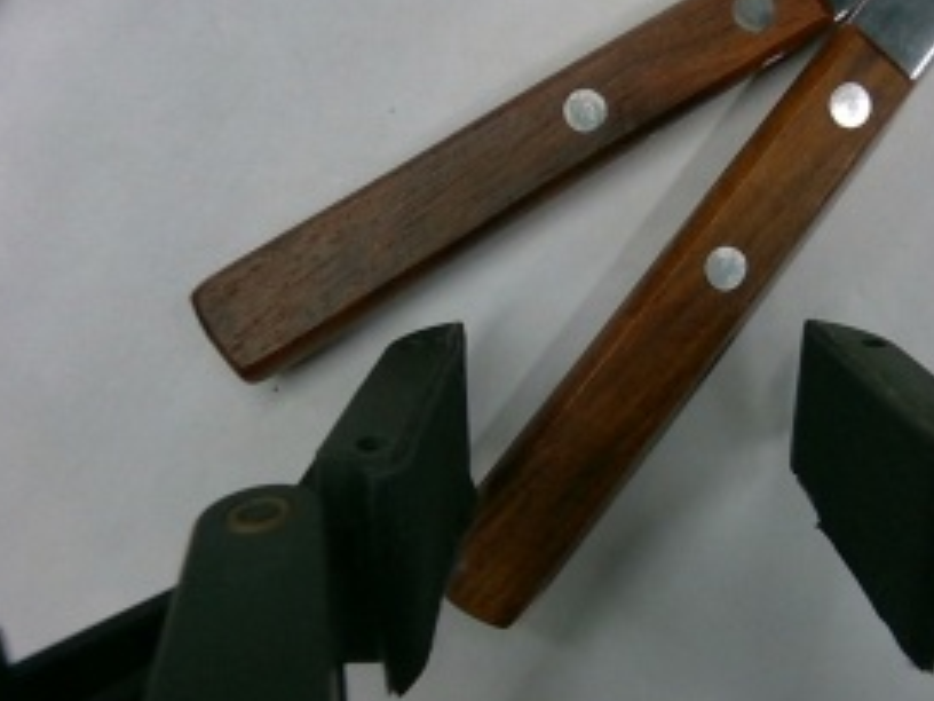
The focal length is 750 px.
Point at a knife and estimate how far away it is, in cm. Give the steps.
Location: (561, 472)
Edges: (692, 218), (771, 278)
Size in pixels = √((771 − 692)² + (278 − 218)²) = 99 px
Physical size ≈ 1.4 cm
Distance = focal length × physical size / size in pixels = 750 × 1.4 / 99 = 10.6 cm
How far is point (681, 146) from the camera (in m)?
0.111
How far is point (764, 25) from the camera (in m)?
0.103
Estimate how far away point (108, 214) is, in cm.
11.1
